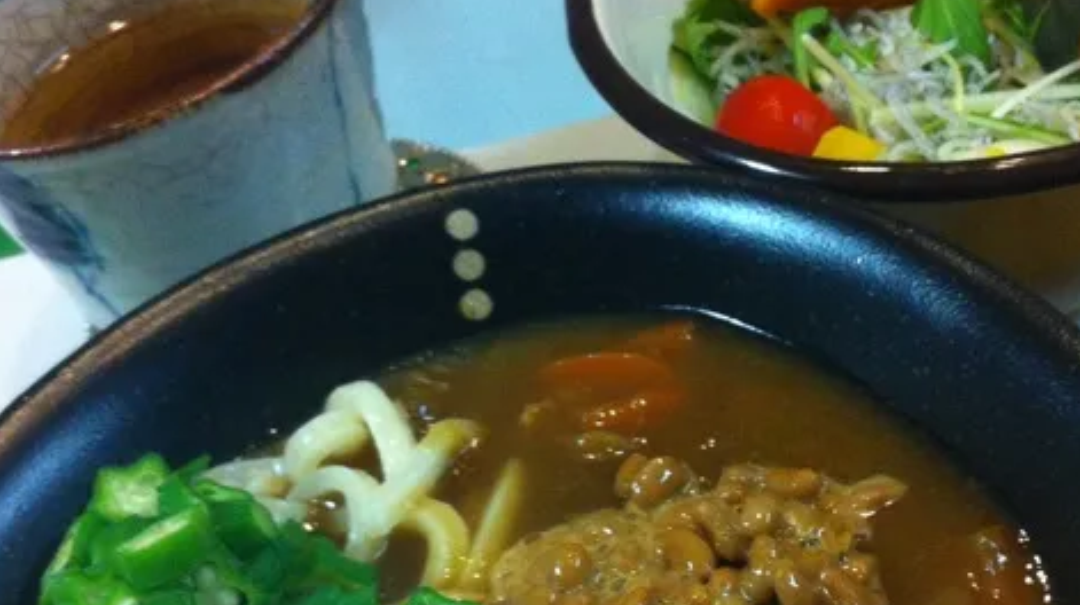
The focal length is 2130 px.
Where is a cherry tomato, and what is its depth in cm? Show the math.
Pixel: (776, 115)
Edges: (721, 106), (833, 124)
Span in pixels = √((833 - 721)² + (124 - 106)²) = 113 px
Real span ≈ 2.1 cm
Distance from the camera = focal length × real span / span in pixels = 2130 × 2.1 / 113 = 39.6 cm
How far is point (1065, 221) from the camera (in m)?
0.347
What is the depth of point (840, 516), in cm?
33.2
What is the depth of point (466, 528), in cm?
35.0
